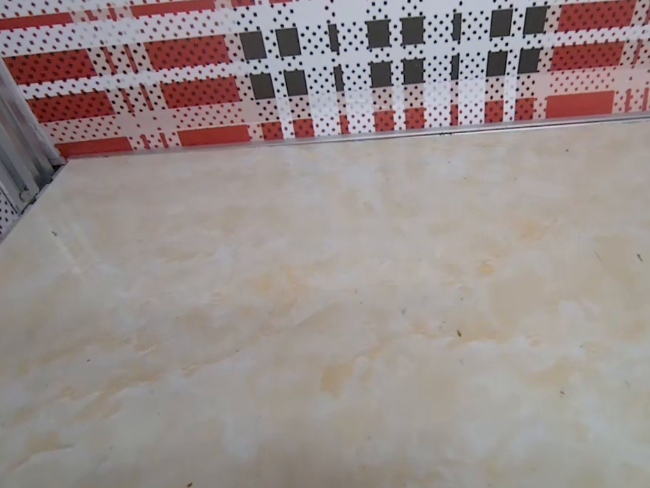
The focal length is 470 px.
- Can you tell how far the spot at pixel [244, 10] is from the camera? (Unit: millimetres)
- 422 mm.
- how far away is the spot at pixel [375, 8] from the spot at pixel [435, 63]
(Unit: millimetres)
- 71 mm.
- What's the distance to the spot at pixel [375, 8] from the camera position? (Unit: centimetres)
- 41 cm.
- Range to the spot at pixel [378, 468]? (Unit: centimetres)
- 20 cm.
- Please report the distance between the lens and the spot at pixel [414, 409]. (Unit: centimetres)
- 22 cm.
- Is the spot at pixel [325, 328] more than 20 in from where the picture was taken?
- No.
